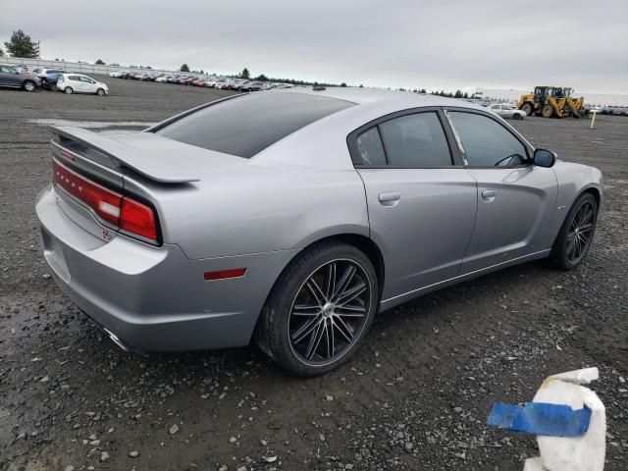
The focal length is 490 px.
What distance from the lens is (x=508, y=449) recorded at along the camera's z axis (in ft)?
7.47

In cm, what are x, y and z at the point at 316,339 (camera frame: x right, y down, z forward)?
(1, 57, 268)

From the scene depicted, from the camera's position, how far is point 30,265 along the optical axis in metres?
3.94

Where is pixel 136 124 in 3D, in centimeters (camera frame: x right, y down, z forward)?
(-523, -329, 1440)

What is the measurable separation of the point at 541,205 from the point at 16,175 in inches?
275

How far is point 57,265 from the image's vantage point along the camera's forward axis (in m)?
2.60

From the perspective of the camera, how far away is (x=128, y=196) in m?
2.15

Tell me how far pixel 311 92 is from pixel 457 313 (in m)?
1.93

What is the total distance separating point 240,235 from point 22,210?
4.33 m

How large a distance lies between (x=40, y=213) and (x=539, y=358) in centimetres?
310

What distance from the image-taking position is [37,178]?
701 centimetres

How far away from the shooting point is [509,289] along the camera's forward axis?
4.08 meters

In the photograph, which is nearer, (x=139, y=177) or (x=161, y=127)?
(x=139, y=177)

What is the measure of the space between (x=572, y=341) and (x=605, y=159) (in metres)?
13.0

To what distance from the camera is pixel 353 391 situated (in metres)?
2.64

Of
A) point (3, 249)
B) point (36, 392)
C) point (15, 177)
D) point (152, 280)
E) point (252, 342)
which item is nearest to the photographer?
point (152, 280)

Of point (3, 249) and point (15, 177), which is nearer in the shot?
point (3, 249)

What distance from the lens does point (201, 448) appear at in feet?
7.10

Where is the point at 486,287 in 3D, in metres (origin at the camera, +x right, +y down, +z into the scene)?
(1.45, 0.44, 4.09)

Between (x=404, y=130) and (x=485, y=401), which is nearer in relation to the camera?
(x=485, y=401)

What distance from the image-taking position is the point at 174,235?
2037mm

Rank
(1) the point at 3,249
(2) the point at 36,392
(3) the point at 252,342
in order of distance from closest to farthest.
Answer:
(2) the point at 36,392, (3) the point at 252,342, (1) the point at 3,249

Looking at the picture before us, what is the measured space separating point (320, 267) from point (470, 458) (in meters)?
1.13
